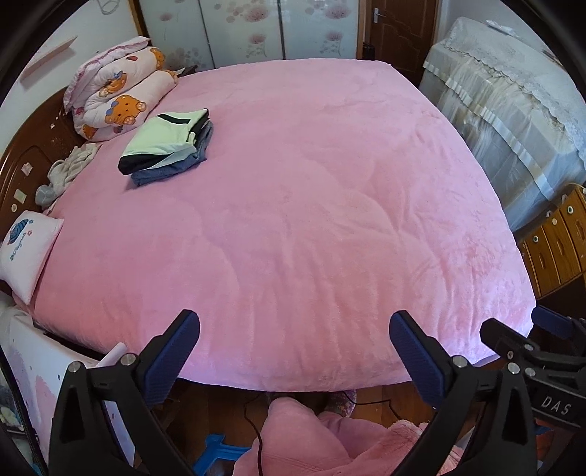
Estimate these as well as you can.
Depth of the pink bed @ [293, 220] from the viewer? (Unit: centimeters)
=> 52.9 cm
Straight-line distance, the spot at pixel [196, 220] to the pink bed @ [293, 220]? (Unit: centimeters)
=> 25.5 cm
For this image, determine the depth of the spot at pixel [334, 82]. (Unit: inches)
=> 36.7 in
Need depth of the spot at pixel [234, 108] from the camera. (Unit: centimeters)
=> 84.0 cm
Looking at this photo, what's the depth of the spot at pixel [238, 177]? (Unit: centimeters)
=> 61.4 cm
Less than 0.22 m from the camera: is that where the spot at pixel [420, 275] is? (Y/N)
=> N
